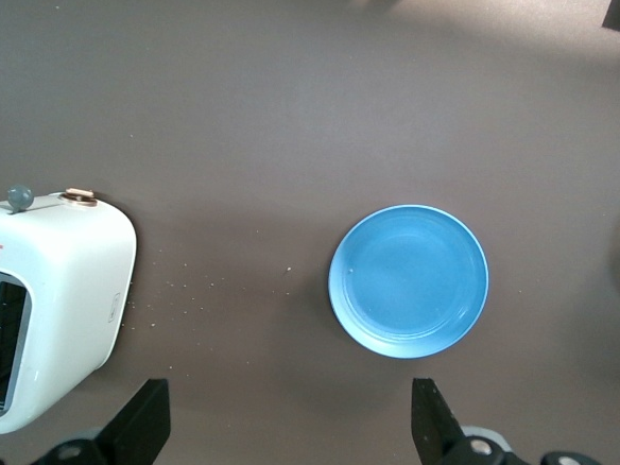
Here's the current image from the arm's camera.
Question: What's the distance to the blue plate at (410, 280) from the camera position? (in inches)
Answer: 20.9 in

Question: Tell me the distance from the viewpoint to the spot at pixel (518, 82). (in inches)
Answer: 19.6 in

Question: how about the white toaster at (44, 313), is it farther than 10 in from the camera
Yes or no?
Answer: yes

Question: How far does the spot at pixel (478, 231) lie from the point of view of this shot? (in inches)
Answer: 20.7 in

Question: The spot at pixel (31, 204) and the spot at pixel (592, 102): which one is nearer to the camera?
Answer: the spot at pixel (31, 204)

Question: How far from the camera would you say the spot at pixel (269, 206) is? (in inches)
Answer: 20.7 in

